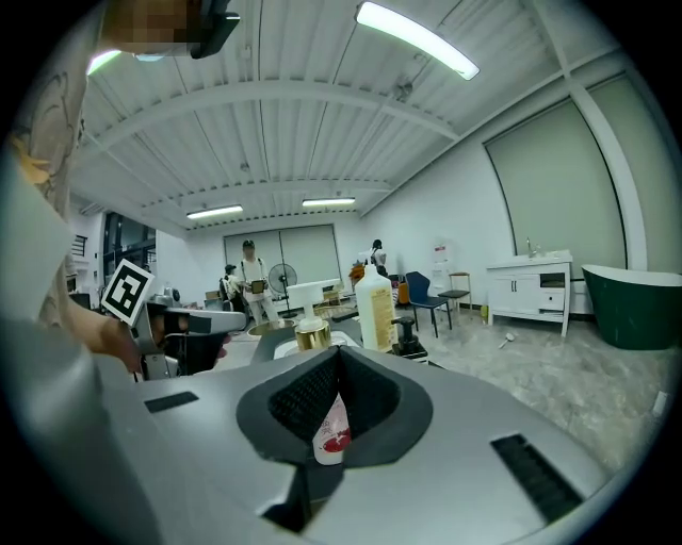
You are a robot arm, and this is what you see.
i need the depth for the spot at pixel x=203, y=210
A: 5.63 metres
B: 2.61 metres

B

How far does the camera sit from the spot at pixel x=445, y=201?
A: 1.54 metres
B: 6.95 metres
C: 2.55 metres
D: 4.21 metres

C

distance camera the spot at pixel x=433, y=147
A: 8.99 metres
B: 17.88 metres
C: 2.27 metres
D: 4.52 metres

C

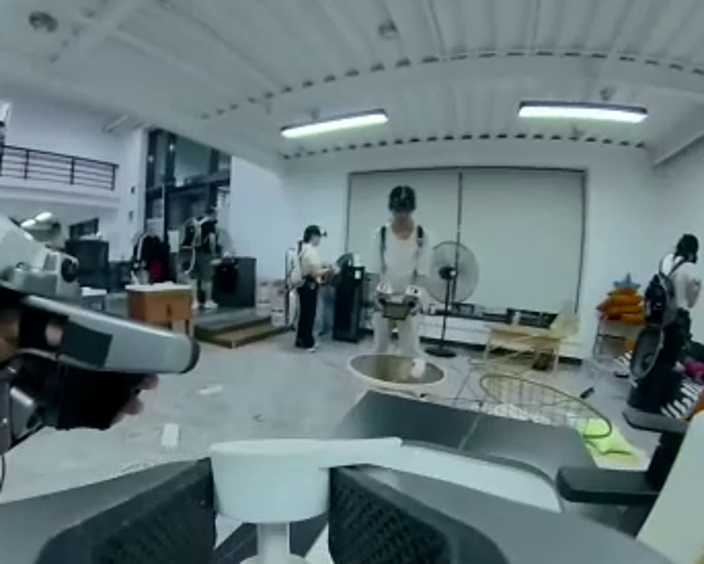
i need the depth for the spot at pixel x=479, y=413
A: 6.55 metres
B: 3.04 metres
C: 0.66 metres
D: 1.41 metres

C

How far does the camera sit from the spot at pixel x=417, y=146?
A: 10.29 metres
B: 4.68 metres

B

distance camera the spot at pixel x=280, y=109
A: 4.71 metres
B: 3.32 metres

B

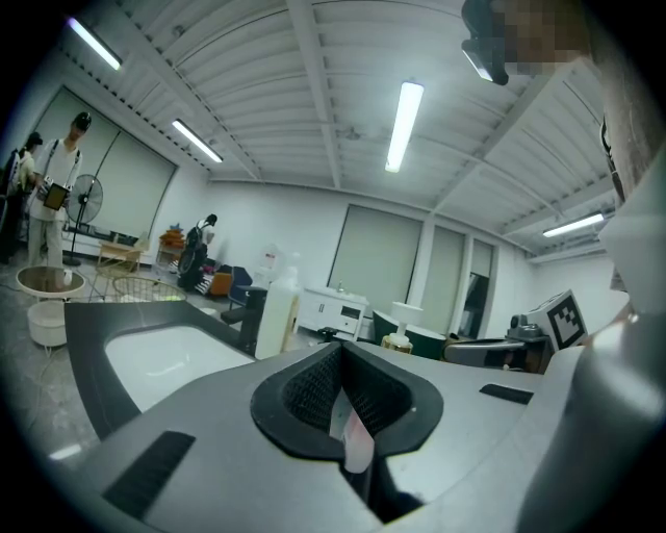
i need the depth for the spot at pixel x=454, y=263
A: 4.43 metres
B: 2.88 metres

B

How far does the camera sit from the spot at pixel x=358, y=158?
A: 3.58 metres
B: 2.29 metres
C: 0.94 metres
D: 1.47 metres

B

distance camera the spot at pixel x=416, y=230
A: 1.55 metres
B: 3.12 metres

B

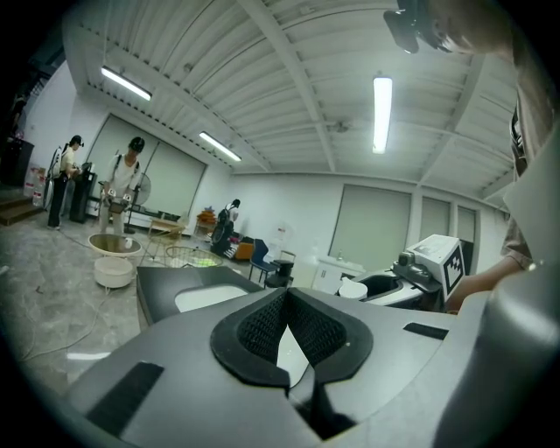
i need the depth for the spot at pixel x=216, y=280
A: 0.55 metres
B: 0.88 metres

A

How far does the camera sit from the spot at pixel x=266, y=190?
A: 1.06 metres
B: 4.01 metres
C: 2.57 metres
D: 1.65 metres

B

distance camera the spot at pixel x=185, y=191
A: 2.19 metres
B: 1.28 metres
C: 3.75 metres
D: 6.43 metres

C

